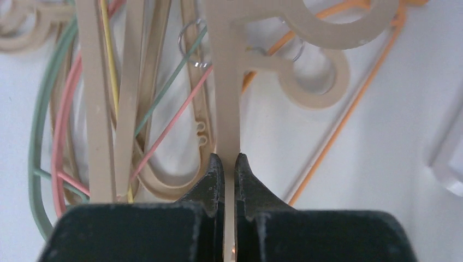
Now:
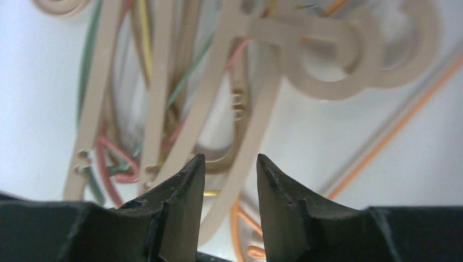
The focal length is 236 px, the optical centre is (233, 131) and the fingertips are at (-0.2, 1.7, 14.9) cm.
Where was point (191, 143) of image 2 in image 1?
[161, 169]
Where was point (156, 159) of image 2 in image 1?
[126, 188]
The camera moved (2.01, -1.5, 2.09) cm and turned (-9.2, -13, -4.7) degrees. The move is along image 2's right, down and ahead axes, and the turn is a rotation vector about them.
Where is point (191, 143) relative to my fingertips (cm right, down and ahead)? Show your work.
In image 1: (161, 169)
Lens distortion: small
Corrected for the turn = (161, 169) rotated by (9.2, 13, 4.7) degrees = (216, 126)
Disparity in x = 216 - 191 = 25 px
Pixels from centre = 216 - 233 = -17 px
Depth = (focal length × move right - pixels from centre × move ahead) / disparity = (236 × 2.01 - (-17) × 2.09) / 25 = (474.36 - (-35.53)) / 25 = 509.89 / 25 = 20.4 cm
Right of the camera = (x - centre x) × depth / focal length = (191 - 233) × 20.4 / 236 = -3.6 cm
Down from the camera = (y - centre y) × depth / focal length = (143 - 131) × 20.4 / 236 = 1.0 cm
From the fingertips = (right, down, depth) - fingertips = (-3.6, 1.0, 20.4) - (-0.2, 1.7, 14.9) = (-3.4, -0.7, 5.5) cm
Between the fingers? no
